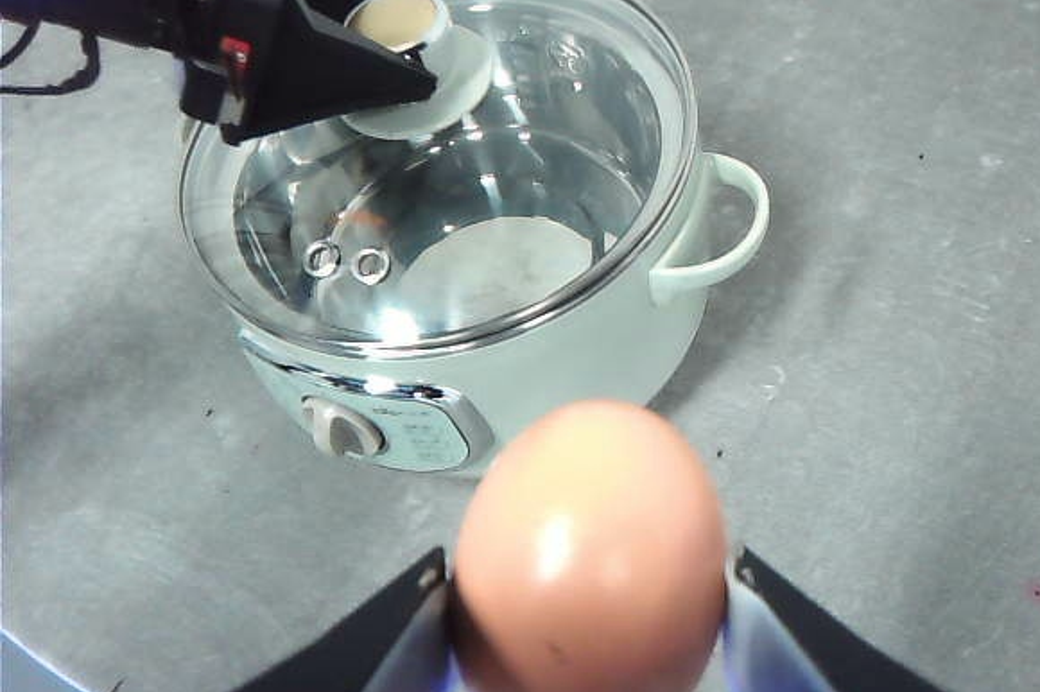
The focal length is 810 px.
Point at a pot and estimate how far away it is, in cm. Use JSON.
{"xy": [483, 343], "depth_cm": 31.9}
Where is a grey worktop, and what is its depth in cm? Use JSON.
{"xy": [935, 343], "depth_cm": 44.4}
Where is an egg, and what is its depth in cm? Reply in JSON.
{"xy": [589, 585], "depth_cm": 10.6}
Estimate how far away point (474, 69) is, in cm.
34.4
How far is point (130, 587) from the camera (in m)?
0.437
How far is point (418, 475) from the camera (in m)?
0.447
